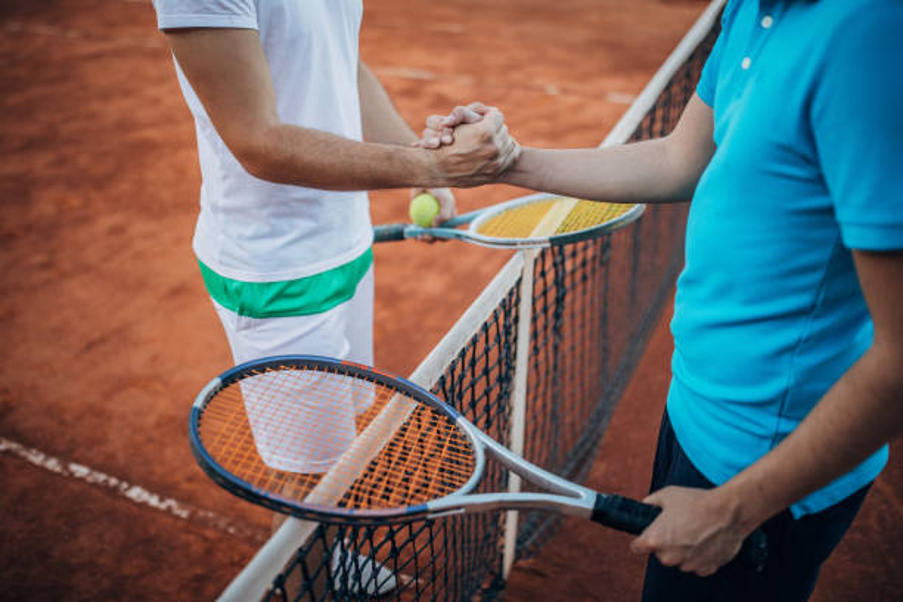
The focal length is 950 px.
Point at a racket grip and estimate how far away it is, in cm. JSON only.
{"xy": [648, 514], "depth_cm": 106.8}
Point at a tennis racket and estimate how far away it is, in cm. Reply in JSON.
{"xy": [375, 453], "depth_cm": 116.6}
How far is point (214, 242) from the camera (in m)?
1.426
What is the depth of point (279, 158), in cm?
129.2
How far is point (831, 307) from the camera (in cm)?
97.0
